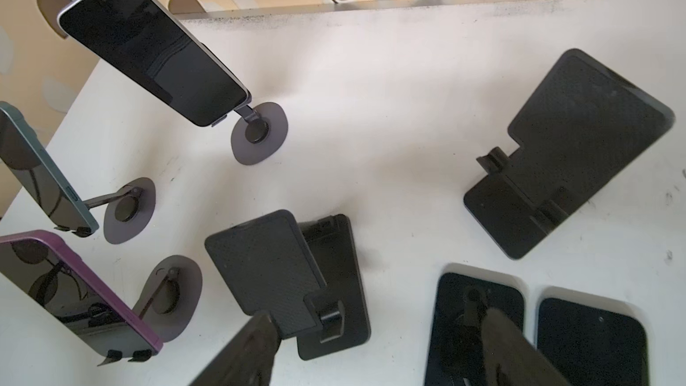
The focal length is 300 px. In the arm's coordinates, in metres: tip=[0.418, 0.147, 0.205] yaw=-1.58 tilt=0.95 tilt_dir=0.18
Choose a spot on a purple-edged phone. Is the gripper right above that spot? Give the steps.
Purple-edged phone: pixel (32, 257)
Going straight down, the gripper lands at: (430, 317)
Error right in the picture ≈ -0.280 m
Error up in the picture ≈ 0.040 m
Picture right, in the arm's axes = (cos(yaw), sin(yaw)) = (cos(-1.58), sin(-1.58)) = (-0.009, -1.000)
Picture up, in the arm's axes = (-sin(yaw), cos(yaw)) = (1.000, -0.009)
Move = error right × picture right + error up × picture up = -0.280 × (-0.009, -1.000) + 0.040 × (1.000, -0.009) = (0.043, 0.280) m
Target = tip + move = (0.418, 0.147) + (0.043, 0.280) = (0.461, 0.427) m
Length of the move = √(0.043² + 0.280²) = 0.283 m
Lined up (within 0.02 m)? 0.283 ≥ 0.02, so no
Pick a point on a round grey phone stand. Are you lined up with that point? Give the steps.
Round grey phone stand: pixel (260, 131)
Going straight down, the gripper lands at: (430, 317)
Error right in the picture ≈ -0.203 m
Error up in the picture ≈ 0.203 m
Picture right, in the arm's axes = (cos(yaw), sin(yaw)) = (cos(-1.58), sin(-1.58)) = (-0.009, -1.000)
Picture up, in the arm's axes = (-sin(yaw), cos(yaw)) = (1.000, -0.009)
Move = error right × picture right + error up × picture up = -0.203 × (-0.009, -1.000) + 0.203 × (1.000, -0.009) = (0.205, 0.201) m
Target = tip + move = (0.418, 0.147) + (0.205, 0.201) = (0.623, 0.348) m
Length of the move = √(0.205² + 0.201²) = 0.287 m
Lined up (within 0.02 m)? 0.287 ≥ 0.02, so no
